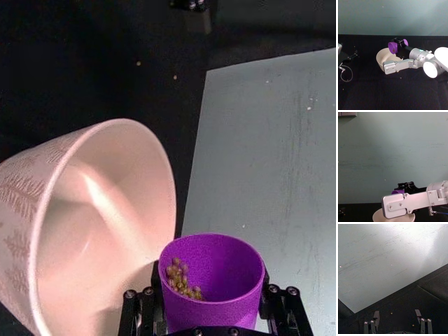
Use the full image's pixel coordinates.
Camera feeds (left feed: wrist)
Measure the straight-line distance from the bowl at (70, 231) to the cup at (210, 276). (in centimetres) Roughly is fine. around 11 centimetres
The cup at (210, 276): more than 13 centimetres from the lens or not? yes
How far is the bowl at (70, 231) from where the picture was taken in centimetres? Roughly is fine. around 22 centimetres
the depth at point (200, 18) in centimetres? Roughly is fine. around 21 centimetres
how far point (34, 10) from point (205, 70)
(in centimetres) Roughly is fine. around 35 centimetres
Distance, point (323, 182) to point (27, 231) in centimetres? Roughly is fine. around 67 centimetres
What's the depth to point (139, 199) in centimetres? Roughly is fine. around 23 centimetres
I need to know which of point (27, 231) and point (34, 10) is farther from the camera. point (34, 10)
